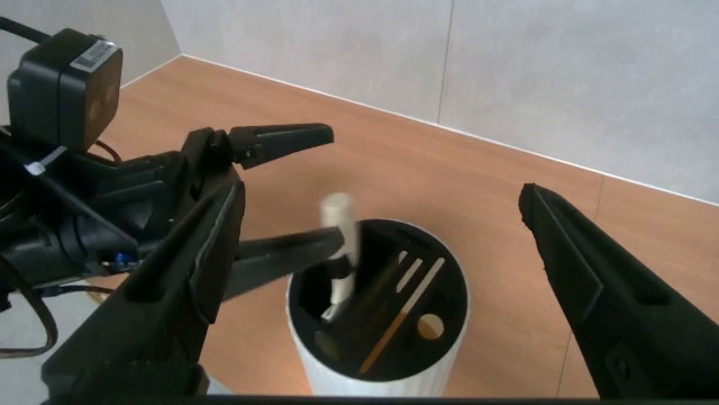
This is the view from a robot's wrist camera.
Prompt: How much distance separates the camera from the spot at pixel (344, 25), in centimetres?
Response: About 70.0 cm

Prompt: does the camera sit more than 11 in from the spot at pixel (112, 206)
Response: No

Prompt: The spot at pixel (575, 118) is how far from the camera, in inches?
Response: About 22.8 in

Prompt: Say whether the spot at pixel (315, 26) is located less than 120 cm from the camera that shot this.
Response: Yes

